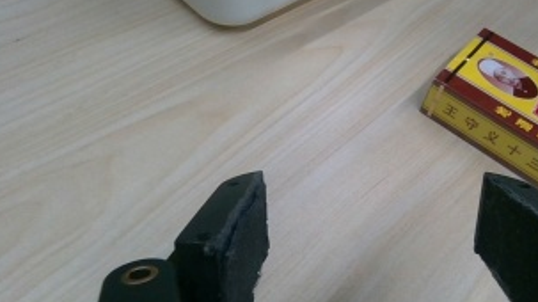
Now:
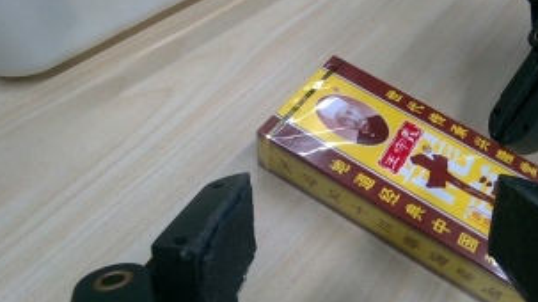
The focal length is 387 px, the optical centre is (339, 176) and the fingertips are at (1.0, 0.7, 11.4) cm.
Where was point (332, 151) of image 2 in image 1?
[495, 100]
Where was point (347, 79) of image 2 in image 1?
[499, 47]
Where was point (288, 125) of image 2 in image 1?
[457, 77]
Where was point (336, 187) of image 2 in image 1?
[498, 128]
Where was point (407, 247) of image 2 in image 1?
out of view
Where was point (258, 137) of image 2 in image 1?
[432, 85]
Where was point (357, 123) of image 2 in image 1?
[512, 81]
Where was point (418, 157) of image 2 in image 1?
out of view
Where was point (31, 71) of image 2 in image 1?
[240, 22]
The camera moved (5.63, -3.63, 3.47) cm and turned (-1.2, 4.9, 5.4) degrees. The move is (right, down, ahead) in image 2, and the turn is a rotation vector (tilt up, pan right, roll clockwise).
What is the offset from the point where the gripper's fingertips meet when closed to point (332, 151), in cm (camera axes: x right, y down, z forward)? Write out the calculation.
Same point in image 1: (495, 100)
Lens distortion: small
With the camera's turn undone = (495, 100) rotated by (1.2, -4.9, -5.4) degrees = (450, 81)
Disparity in x = 450 - 332 = 118 px
Pixels from centre = 450 - 339 = 111 px
Depth = (focal length * move right - pixels from centre * move ahead) / disparity = (387 * 5.63 - 111 * 3.47) / 118 = (2178.81 - 385.17) / 118 = 1793.64 / 118 = 15.2 cm
Right of the camera = (x - centre x) * depth / focal length = (332 - 339) * 15.2 / 387 = -0.3 cm
Down from the camera = (y - centre y) * depth / focal length = (151 - 176) * 15.2 / 387 = -1.0 cm
From the fingertips = (right, down, depth) - fingertips = (-0.3, -1.0, 15.2) - (1.0, 0.7, 11.4) = (-1.3, -1.7, 3.8) cm
Between the fingers? no
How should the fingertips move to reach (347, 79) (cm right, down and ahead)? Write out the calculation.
Same point in image 1: (499, 47)
Lens distortion: small
With the camera's turn undone = (499, 47) rotated by (1.2, -4.9, -5.4) degrees = (450, 29)
Disparity in x = 450 - 347 = 103 px
Pixels from centre = 450 - 339 = 111 px
Depth = (focal length * move right - pixels from centre * move ahead) / disparity = (387 * 5.63 - 111 * 3.47) / 103 = (2178.81 - 385.17) / 103 = 1793.64 / 103 = 17.4 cm
Right of the camera = (x - centre x) * depth / focal length = (347 - 339) * 17.4 / 387 = 0.4 cm
Down from the camera = (y - centre y) * depth / focal length = (79 - 176) * 17.4 / 387 = -4.4 cm
From the fingertips = (right, down, depth) - fingertips = (0.4, -4.4, 17.4) - (1.0, 0.7, 11.4) = (-0.6, -5.1, 6.0) cm
Between the fingers? no
